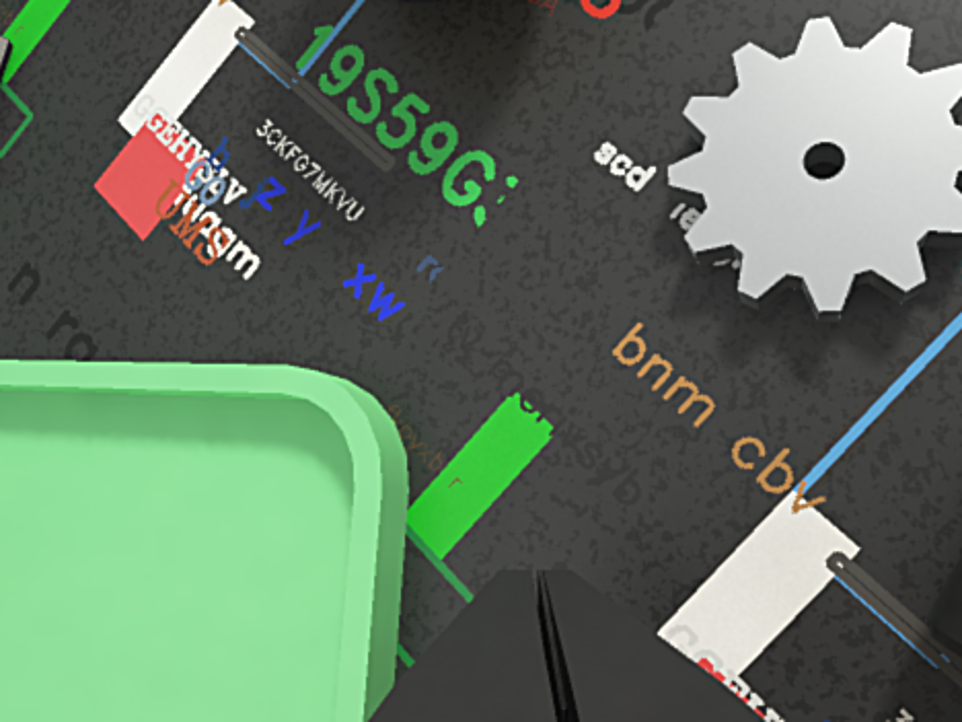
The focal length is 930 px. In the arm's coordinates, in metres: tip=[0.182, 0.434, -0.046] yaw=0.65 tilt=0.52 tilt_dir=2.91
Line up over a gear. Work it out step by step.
Gear: at (849, 130)
Where the gripper would land: (584, 587)
Error right in the picture ≈ 0.049 m
Error up in the picture ≈ 0.076 m
Picture right, in the arm's axes = (cos(yaw), sin(yaw)) = (cos(0.65), sin(0.65)) = (0.796, 0.605)
Picture up, in the arm's axes = (-sin(yaw), cos(yaw)) = (-0.605, 0.796)
Move = error right × picture right + error up × picture up = 0.049 × (0.796, 0.605) + 0.076 × (-0.605, 0.796) = (-0.007, 0.090) m
Target = tip + move = (0.182, 0.434) + (-0.007, 0.090) = (0.175, 0.524) m
Length of the move = √((-0.007)² + 0.090²) = 0.090 m
Lined up to begin with (within 0.02 m)? 0.090 ≥ 0.02, so no
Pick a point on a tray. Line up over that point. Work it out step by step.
Tray: at (107, 546)
Where the gripper would land: (584, 587)
Error right in the picture ≈ -0.104 m
Error up in the picture ≈ 0.006 m
Picture right, in the arm's axes = (cos(yaw), sin(yaw)) = (cos(0.65), sin(0.65)) = (0.796, 0.605)
Picture up, in the arm's axes = (-sin(yaw), cos(yaw)) = (-0.605, 0.796)
Move = error right × picture right + error up × picture up = -0.104 × (0.796, 0.605) + 0.006 × (-0.605, 0.796) = (-0.086, -0.058) m
Target = tip + move = (0.182, 0.434) + (-0.086, -0.058) = (0.096, 0.376) m
Length of the move = √((-0.086)² + (-0.058)²) = 0.104 m
Lined up to begin with (within 0.02 m)? 0.104 ≥ 0.02, so no
